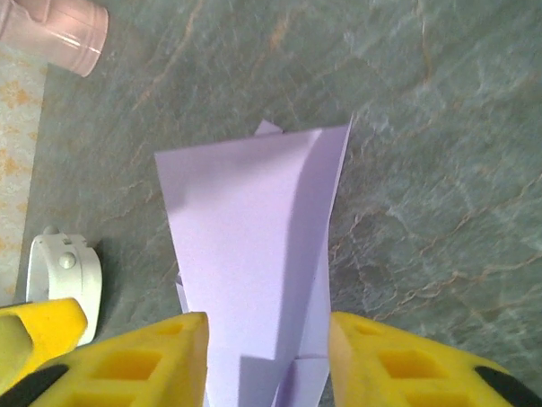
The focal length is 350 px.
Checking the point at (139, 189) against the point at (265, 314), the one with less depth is the point at (265, 314).
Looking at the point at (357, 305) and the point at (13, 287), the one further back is the point at (13, 287).
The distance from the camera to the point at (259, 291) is 0.18 m.
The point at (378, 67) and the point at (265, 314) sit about 0.13 m from each other.
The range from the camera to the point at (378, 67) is 0.16 m.
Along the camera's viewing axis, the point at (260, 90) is 0.21 m out.
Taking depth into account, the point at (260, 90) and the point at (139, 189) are 0.15 m apart.
